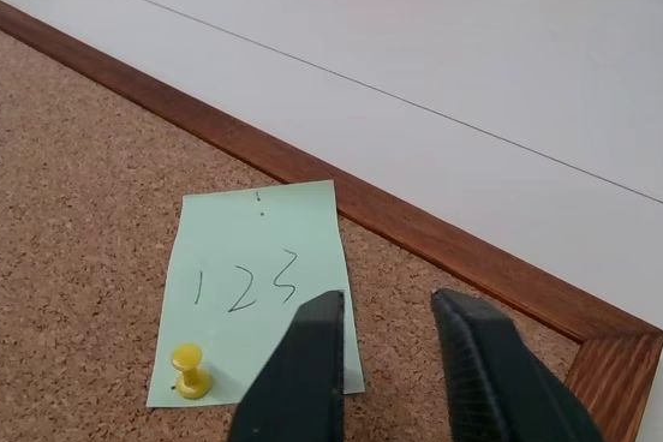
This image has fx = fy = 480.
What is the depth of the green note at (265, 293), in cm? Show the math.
True size ≈ 5.1 cm
Edges: (162, 302), (350, 286)
Size in pixels = sqrt((350 - 162)^2 + (302 - 286)^2) = 189 px
Depth = focal length * true size / size in pixels = 480 * 5.1 / 189 = 13.0 cm
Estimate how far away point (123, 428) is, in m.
0.102
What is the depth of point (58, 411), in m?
0.103
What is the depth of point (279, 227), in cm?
14.6
